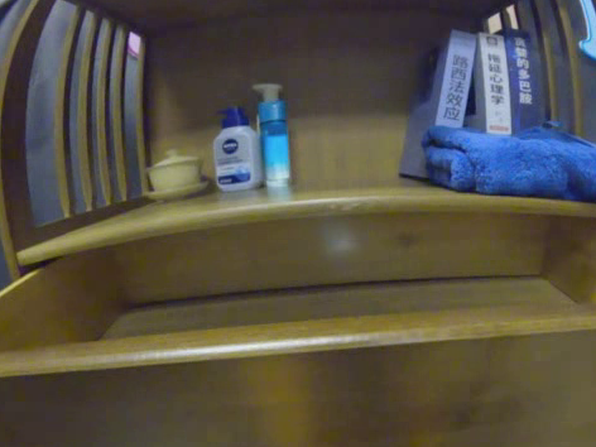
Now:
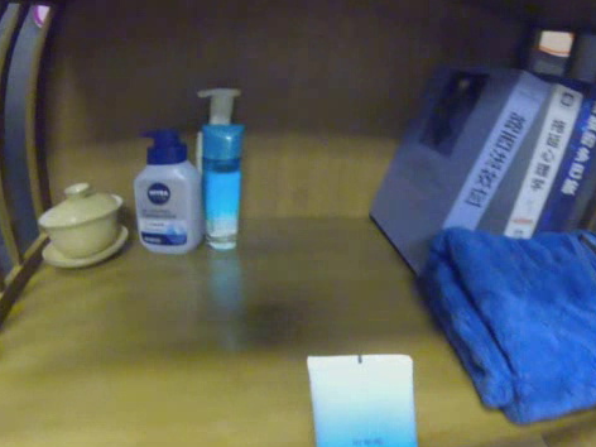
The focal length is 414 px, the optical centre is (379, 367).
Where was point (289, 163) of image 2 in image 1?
[328, 138]
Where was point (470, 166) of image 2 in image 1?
[439, 94]
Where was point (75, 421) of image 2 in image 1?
[140, 219]
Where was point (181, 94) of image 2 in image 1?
[242, 95]
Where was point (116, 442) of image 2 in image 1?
[164, 216]
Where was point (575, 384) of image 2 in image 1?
[524, 157]
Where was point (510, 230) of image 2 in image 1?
[490, 136]
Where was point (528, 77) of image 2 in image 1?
[457, 32]
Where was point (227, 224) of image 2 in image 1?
[282, 171]
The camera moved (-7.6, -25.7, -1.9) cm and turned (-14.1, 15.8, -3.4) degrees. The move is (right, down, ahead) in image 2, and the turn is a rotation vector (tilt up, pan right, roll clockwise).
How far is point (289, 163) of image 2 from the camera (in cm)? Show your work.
In image 1: (328, 138)
Lens distortion: too large to triangulate
Depth by eye ≈ 39.9 cm
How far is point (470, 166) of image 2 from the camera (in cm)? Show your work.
In image 1: (439, 94)
Lens distortion: too large to triangulate
Depth by eye ≈ 31.3 cm
